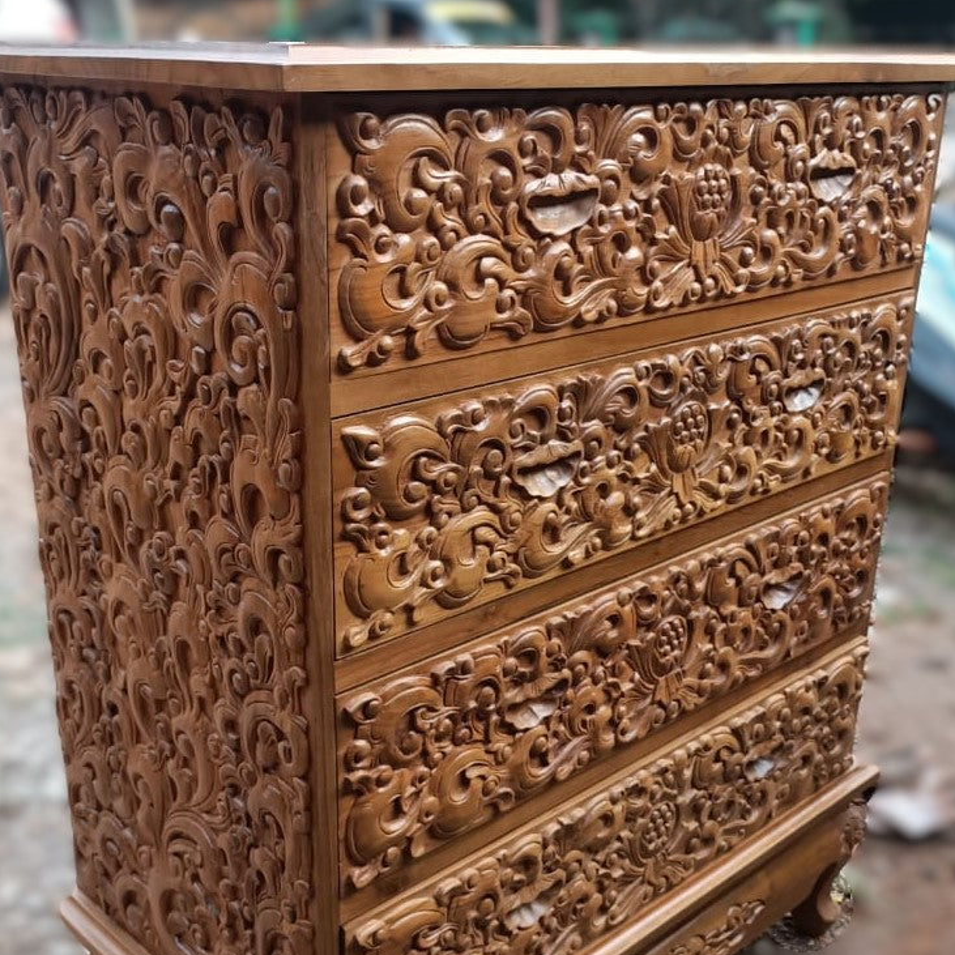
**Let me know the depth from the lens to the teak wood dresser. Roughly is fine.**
6 ft.

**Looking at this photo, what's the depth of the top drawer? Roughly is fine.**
Maybe 6 ft.

